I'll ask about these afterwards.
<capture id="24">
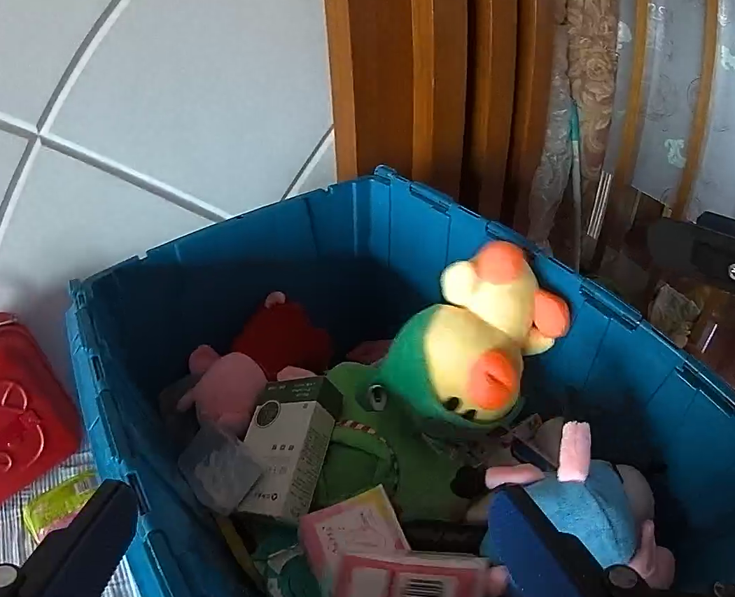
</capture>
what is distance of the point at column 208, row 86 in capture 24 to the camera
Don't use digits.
Fifty-four centimetres.
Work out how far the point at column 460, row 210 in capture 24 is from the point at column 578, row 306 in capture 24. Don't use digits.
Sixteen centimetres.
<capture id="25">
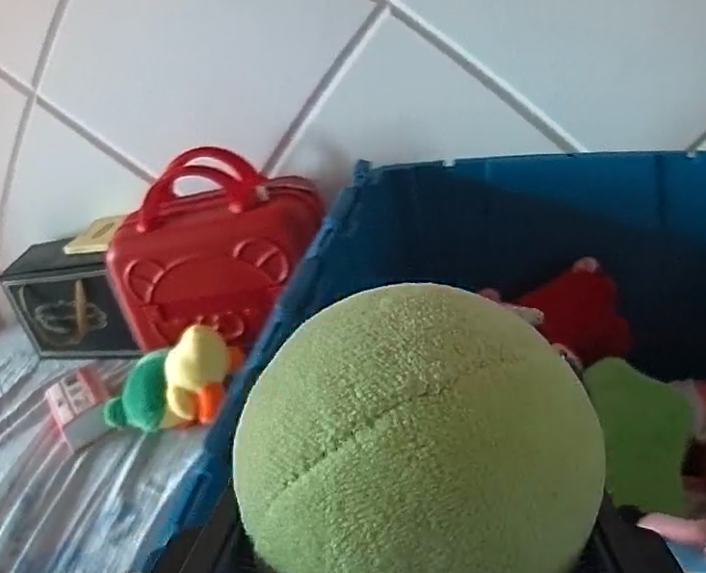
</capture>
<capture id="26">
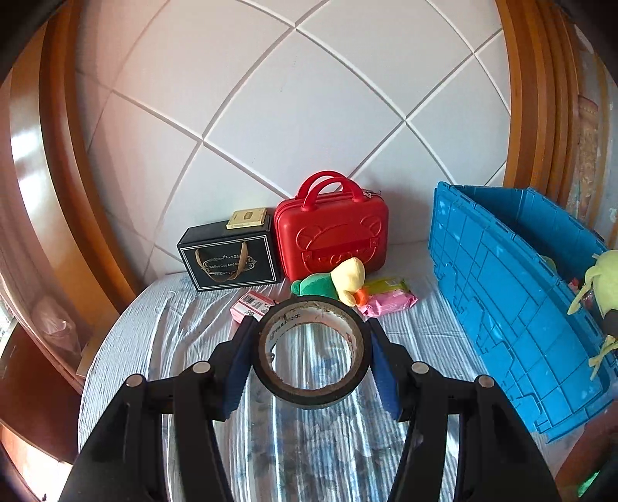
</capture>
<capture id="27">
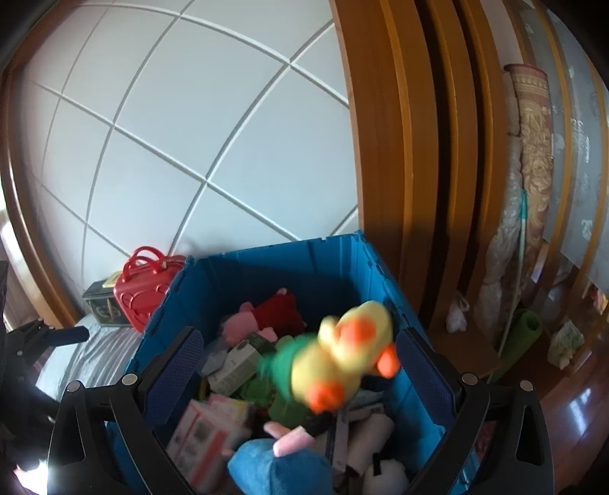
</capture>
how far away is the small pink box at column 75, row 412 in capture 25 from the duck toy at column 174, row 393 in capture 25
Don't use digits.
Eighteen centimetres.
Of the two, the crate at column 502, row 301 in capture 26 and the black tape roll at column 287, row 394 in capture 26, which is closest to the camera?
The black tape roll.
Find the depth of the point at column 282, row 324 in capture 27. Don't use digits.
Fifty centimetres.
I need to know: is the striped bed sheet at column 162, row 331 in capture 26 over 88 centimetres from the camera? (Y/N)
N.
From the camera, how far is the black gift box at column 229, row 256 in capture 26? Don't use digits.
Sixty-three centimetres.
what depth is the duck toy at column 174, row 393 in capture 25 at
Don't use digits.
Sixty-nine centimetres.
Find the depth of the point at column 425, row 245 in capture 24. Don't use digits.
Fifty-one centimetres.
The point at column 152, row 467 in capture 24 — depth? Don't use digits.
Twenty-four centimetres.
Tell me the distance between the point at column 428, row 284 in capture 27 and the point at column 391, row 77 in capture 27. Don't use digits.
Sixty-four centimetres.
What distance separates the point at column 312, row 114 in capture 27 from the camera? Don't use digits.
Fifty-two centimetres.
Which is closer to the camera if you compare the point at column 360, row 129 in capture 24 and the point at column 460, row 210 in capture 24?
The point at column 460, row 210 in capture 24.
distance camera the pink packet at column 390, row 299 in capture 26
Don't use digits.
Fifty-five centimetres.
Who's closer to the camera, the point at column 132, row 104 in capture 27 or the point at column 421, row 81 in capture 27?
The point at column 421, row 81 in capture 27.
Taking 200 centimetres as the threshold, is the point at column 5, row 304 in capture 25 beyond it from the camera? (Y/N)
N.
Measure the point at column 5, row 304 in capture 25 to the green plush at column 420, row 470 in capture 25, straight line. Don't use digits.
One hundred twenty-nine centimetres.
